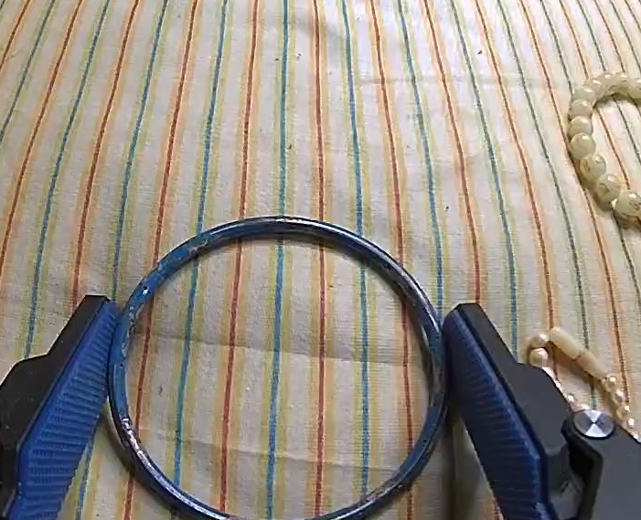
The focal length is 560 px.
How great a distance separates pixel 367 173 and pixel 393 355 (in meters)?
0.045

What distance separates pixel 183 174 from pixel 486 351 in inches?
3.07

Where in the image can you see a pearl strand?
(596, 384)

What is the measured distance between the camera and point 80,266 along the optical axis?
0.376 feet

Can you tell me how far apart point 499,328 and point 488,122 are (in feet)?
0.195

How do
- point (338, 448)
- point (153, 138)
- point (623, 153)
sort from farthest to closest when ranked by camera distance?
point (623, 153) > point (153, 138) > point (338, 448)

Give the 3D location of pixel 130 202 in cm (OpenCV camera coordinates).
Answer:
(-4.3, -1.2, 12.3)

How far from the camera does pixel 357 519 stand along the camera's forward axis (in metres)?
0.102

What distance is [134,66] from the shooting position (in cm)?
14.0

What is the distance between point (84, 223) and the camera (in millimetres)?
119

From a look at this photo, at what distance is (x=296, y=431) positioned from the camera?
108 millimetres

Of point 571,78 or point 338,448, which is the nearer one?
point 338,448

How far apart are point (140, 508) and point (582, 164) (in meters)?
0.137

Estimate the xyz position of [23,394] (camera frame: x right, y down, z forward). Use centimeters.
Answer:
(-4.6, 2.3, 7.8)

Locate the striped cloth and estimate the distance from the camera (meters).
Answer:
(276,64), 0.147 meters

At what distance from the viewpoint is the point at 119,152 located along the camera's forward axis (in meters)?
0.128

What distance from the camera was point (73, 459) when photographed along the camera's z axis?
0.085 m

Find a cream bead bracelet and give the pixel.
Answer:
(637, 155)

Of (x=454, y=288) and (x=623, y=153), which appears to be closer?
(x=454, y=288)

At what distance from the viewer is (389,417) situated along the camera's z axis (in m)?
0.111
